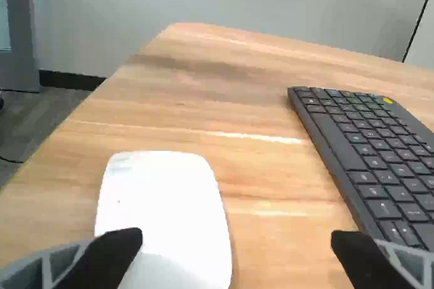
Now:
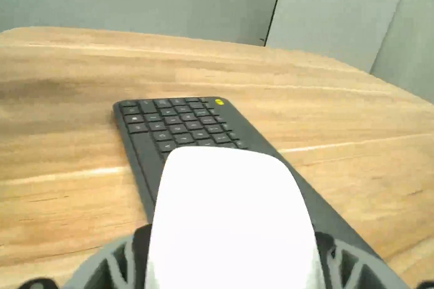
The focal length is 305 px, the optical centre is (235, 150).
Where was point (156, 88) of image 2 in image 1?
[319, 83]
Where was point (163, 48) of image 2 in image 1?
[316, 53]
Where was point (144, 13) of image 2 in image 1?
[282, 29]
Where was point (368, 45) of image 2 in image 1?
out of view
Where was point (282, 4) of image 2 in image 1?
[423, 29]
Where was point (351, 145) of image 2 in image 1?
out of view
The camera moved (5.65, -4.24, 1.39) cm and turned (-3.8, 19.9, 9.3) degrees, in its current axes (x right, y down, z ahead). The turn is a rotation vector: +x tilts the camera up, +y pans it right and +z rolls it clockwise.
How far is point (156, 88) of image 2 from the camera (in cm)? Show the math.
Match in image 1: (319, 83)
Lens distortion: small
With the camera's turn undone = (319, 83) rotated by (3.8, -19.9, -9.3) degrees = (199, 59)
Shift in x = 199 - 156 = 43 px
Pixels from centre = 199 - 235 = -36 px
Depth = (focal length × move right - pixels from centre × move ahead) / shift = (305 × 5.65 - (-36) × 1.39) / 43 = (1723.25 - (-50.04)) / 43 = 1773.29 / 43 = 41.2 cm
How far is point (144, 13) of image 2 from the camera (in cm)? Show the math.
Match in image 1: (282, 29)
Lens distortion: too large to triangulate
Depth by eye ≈ 178.2 cm
